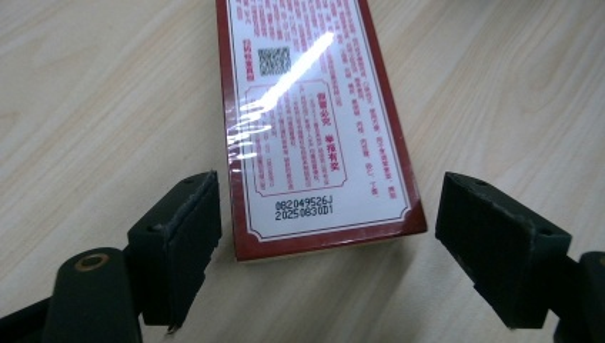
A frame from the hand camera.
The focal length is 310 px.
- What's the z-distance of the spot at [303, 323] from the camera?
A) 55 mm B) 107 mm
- B
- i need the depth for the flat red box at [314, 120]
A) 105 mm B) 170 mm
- A
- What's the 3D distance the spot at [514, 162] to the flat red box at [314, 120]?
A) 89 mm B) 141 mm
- A
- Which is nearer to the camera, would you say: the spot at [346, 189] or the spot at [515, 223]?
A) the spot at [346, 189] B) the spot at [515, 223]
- B
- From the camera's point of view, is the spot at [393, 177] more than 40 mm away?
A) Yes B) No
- A
